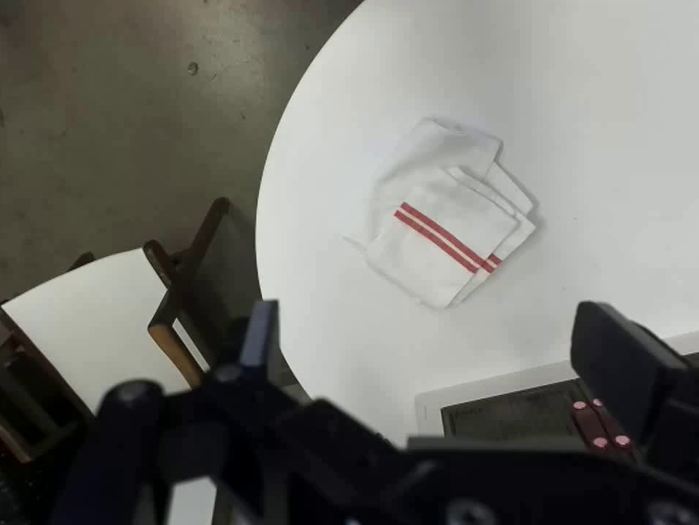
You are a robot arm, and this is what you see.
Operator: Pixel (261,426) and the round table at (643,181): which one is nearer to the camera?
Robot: Looks like pixel (261,426).
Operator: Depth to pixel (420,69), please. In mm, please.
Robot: Somewhere near 673 mm.
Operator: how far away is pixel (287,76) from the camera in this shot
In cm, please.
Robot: About 136.1 cm from the camera.
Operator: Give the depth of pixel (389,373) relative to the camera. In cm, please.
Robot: About 83.8 cm from the camera.
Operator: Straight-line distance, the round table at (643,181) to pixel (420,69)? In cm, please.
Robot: I'd say 31.5 cm.
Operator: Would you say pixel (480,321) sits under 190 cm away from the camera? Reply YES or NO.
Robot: YES
